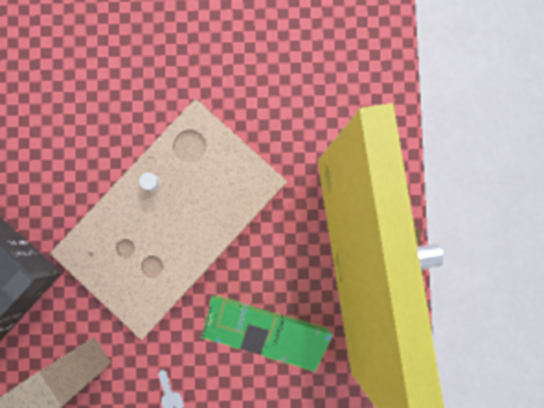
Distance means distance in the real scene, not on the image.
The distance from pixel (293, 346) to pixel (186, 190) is 18.0 centimeters.
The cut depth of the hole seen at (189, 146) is 0.8 centimeters.
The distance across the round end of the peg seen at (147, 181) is 1.6 centimeters.
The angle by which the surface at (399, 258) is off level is 0 degrees.
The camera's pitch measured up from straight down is 4 degrees.
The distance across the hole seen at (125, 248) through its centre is 1.9 centimeters.
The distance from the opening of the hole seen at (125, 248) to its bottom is 0.9 centimeters.
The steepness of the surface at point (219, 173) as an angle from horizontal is 0 degrees.
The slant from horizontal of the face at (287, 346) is 37 degrees.
